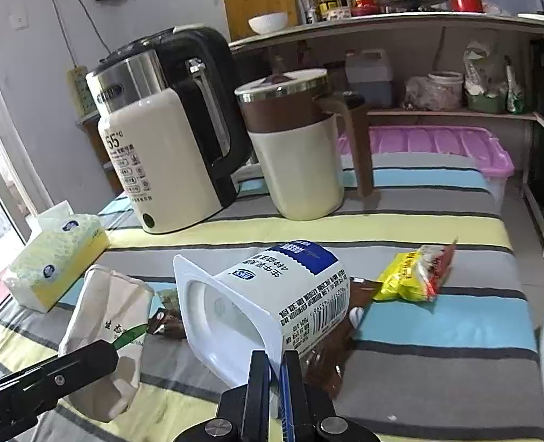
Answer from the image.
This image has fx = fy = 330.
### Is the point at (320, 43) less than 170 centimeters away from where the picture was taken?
Yes

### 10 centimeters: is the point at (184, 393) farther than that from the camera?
Yes

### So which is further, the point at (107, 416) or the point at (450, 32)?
The point at (450, 32)

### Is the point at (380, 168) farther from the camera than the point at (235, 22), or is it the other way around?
The point at (235, 22)

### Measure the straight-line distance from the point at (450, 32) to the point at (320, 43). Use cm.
50.0 centimeters

